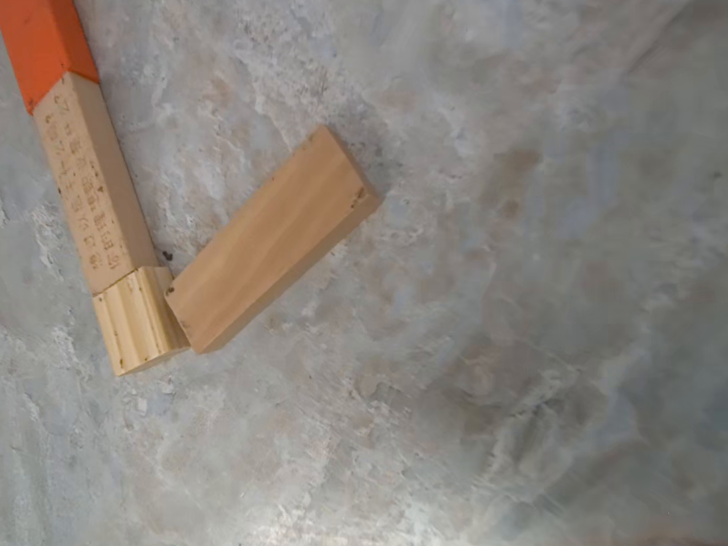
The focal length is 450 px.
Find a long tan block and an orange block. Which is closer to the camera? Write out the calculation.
Long tan block: at (315, 199), depth: about 12.9 cm
Orange block: at (36, 14), depth: about 17.0 cm
Depths: 12.9 < 17.0
Closer to the camera: long tan block
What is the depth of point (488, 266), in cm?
12.2
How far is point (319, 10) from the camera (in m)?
0.136
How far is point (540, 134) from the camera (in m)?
0.114
